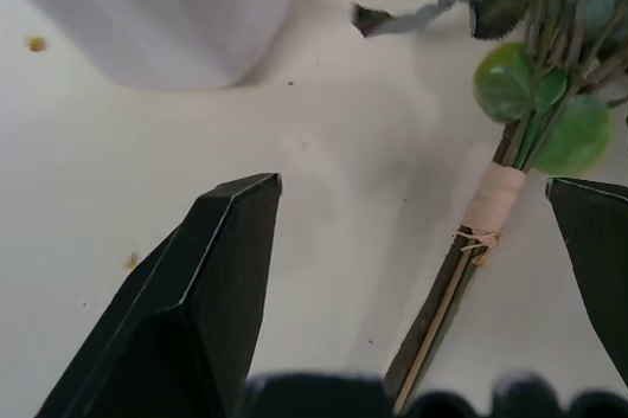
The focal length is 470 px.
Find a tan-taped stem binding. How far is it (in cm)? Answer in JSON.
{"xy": [492, 201], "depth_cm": 16.4}
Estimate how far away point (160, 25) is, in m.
0.146
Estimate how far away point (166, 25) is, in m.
0.147
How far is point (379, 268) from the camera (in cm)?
16.9
